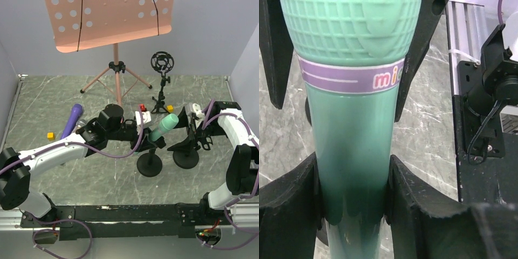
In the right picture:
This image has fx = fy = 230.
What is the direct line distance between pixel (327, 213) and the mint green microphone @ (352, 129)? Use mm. About 56 mm.
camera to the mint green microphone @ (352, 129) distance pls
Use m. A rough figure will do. The mint green microphone @ (352, 129) sits about 0.09 m away.
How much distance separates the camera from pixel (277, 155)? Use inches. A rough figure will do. Close to 14 in.
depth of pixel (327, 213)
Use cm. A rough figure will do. 12 cm.
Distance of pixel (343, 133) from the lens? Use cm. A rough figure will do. Around 9 cm.
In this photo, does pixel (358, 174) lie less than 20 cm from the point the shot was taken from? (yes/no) yes
